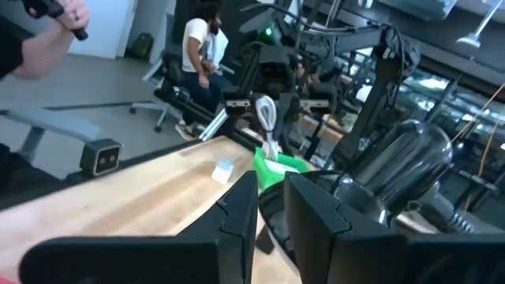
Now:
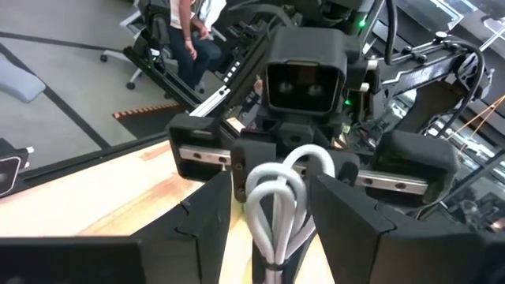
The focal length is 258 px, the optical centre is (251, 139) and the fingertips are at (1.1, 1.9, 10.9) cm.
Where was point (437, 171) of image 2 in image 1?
[328, 95]
